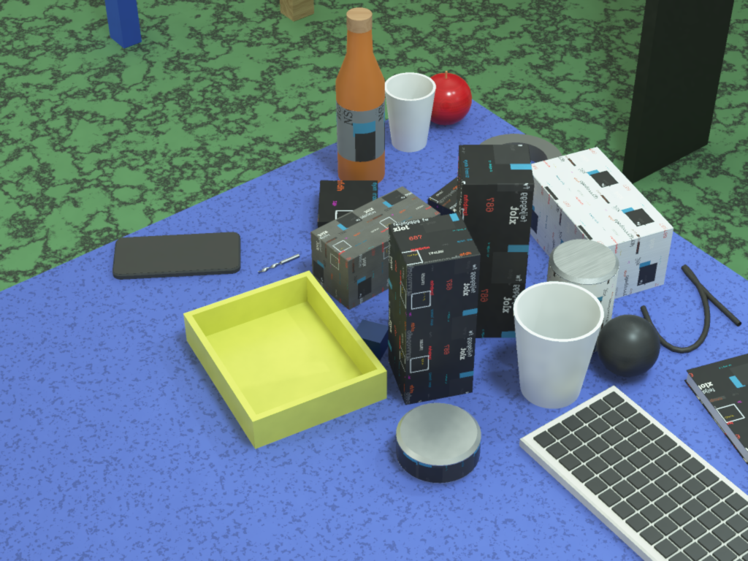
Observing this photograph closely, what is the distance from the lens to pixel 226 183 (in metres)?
3.122

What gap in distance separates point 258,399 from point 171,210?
1.651 meters

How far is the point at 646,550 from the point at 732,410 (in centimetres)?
21.3

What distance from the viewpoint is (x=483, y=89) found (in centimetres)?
341.4

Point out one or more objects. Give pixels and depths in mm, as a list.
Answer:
- block (374, 337): 1494 mm
- tray (285, 358): 1503 mm

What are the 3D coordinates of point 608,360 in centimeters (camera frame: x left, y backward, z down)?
(-24.7, -145.4, 8.4)

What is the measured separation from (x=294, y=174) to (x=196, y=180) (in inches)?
55.23

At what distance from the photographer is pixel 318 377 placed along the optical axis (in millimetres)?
1480

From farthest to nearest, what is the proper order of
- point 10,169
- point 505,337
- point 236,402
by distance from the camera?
point 10,169
point 505,337
point 236,402

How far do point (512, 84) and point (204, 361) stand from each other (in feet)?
6.874

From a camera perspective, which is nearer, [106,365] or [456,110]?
[106,365]

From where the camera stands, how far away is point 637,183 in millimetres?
3114

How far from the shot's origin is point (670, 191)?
3093mm

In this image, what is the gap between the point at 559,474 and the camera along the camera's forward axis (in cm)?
136.2

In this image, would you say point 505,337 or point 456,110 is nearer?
point 505,337

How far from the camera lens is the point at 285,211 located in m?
1.706

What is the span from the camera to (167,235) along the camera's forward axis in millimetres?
1658

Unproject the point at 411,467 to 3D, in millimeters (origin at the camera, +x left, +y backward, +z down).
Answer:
(-37, -1364, 185)
